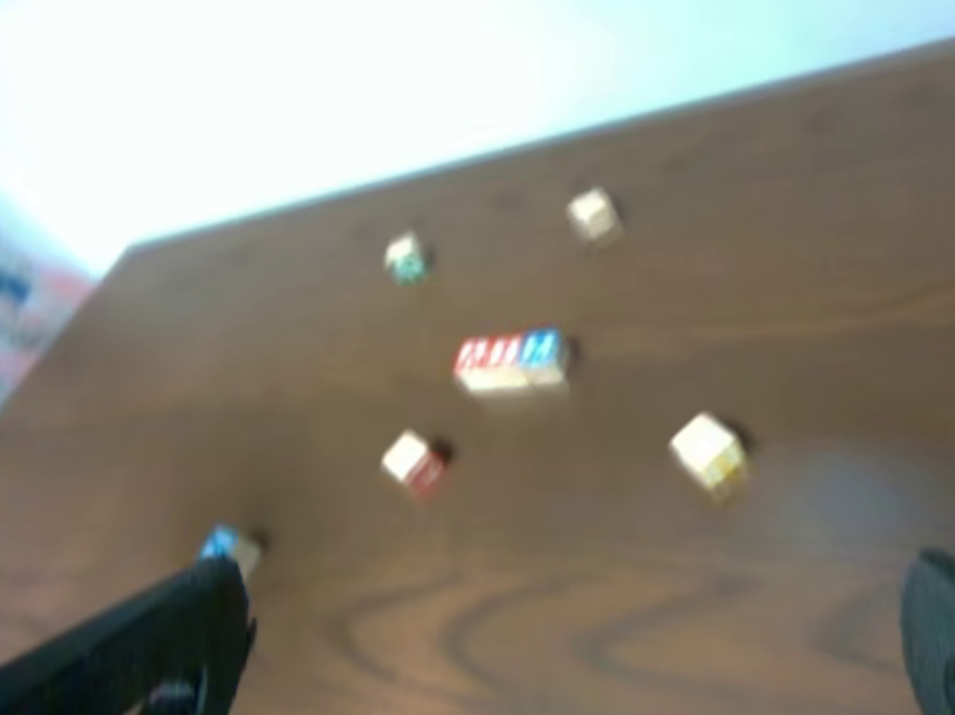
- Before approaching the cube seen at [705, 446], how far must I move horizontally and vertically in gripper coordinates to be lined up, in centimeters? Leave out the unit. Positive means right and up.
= 8.7, -15.5
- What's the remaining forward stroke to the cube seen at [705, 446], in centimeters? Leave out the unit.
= 29.1
